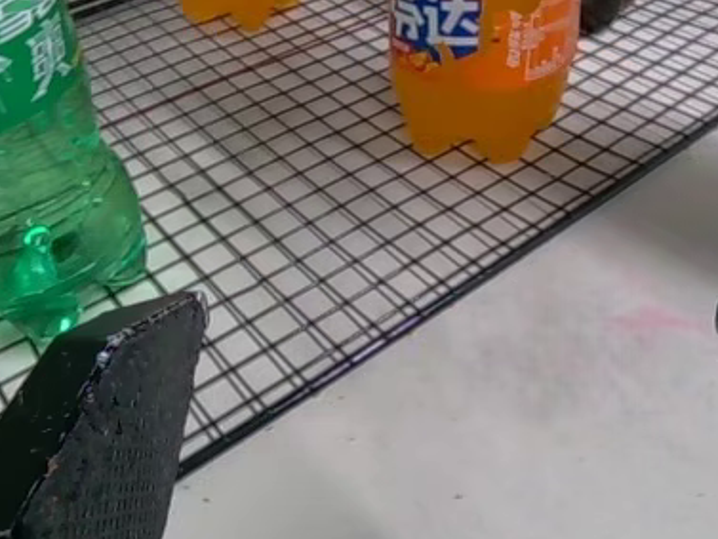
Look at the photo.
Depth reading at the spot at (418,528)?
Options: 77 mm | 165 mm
165 mm
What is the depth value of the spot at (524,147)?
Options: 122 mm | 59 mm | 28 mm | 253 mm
253 mm
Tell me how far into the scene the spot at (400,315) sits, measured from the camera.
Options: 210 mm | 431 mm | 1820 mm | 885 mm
210 mm
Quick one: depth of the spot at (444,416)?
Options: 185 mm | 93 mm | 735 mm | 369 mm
185 mm
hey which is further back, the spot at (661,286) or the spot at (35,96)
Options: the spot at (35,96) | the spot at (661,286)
the spot at (661,286)
